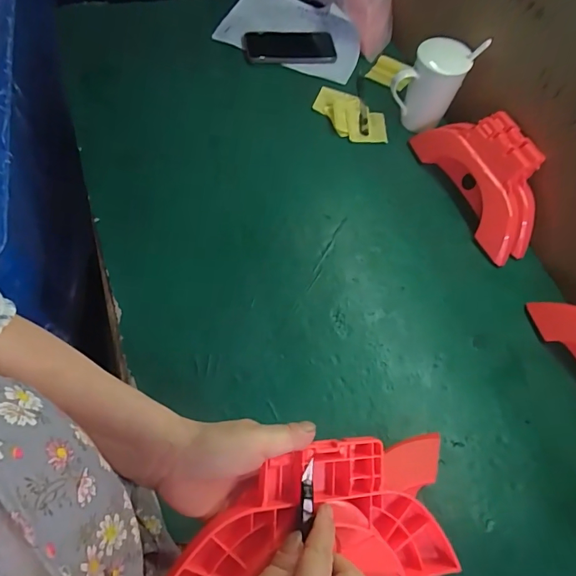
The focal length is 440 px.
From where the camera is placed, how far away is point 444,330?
566mm

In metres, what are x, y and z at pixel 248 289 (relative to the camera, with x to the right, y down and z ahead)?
(-0.052, 0.002, 0.576)

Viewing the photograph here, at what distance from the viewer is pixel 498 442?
50.7cm

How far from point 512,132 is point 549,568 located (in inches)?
20.01

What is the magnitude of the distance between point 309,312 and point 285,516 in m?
0.285

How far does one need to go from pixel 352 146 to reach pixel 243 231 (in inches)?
9.08

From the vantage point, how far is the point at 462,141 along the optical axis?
2.015 ft

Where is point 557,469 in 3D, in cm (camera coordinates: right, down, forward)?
(30.8, 20.7, 50.0)

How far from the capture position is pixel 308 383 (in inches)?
20.56

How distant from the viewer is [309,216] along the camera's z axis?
0.624 m

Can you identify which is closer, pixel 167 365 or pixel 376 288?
pixel 167 365

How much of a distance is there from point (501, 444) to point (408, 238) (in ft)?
0.942

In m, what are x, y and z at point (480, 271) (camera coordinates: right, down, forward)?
(0.269, -0.023, 0.612)

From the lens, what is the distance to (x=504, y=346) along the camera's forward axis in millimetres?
558

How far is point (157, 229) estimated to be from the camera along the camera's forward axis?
0.623 m

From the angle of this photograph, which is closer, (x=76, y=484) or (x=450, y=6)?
(x=76, y=484)

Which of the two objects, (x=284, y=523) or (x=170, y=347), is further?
(x=170, y=347)

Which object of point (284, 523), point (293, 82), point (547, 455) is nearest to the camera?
point (284, 523)

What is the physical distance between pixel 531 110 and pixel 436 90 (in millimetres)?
134

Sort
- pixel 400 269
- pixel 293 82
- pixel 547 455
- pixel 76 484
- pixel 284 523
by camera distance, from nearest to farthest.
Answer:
pixel 76 484 < pixel 284 523 < pixel 547 455 < pixel 400 269 < pixel 293 82

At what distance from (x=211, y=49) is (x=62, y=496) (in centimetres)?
81.0

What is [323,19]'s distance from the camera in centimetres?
78.5

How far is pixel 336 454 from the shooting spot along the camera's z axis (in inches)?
13.10
